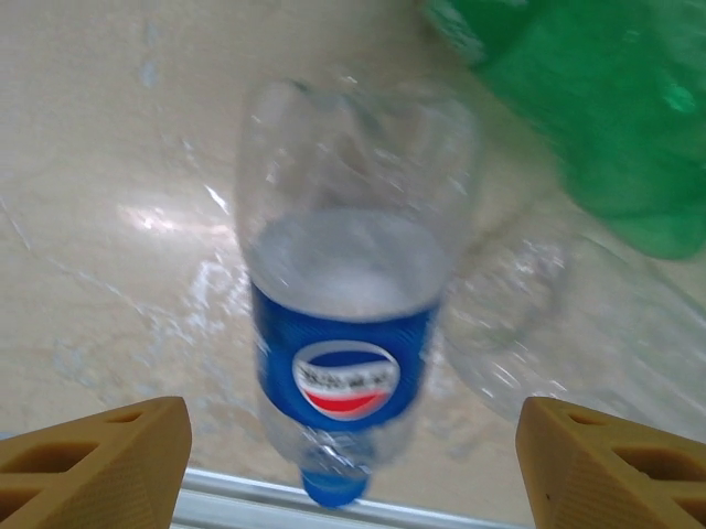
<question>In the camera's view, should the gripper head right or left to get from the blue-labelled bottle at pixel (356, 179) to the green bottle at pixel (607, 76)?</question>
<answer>Right</answer>
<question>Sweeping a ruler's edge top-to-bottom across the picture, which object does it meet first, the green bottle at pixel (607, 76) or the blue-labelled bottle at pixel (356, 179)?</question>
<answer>The green bottle</answer>
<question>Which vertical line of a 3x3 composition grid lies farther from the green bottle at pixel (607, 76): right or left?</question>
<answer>Left</answer>
